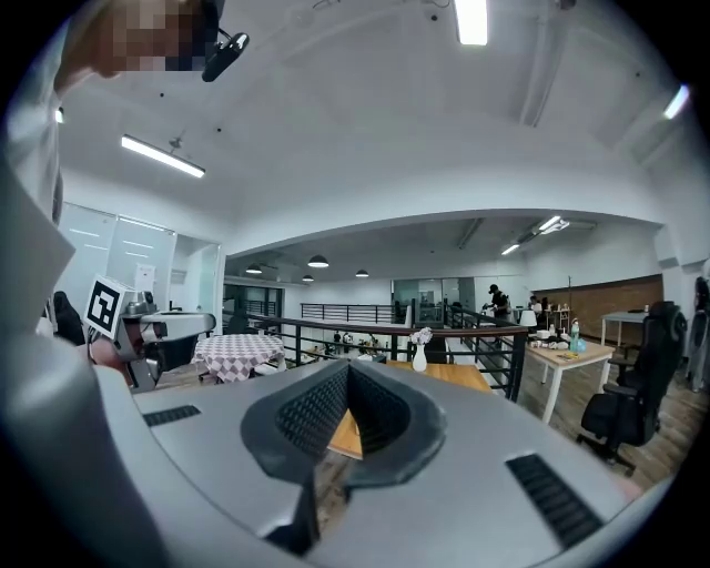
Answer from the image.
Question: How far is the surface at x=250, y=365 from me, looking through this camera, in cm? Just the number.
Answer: 132.9

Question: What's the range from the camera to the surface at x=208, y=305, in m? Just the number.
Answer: 2.930

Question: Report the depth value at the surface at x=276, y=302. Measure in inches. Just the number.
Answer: 286.5

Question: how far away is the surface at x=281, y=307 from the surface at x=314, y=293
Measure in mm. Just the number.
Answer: 1687

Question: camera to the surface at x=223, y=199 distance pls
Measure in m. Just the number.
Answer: 2.894

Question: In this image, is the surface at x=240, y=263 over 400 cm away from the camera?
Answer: Yes.

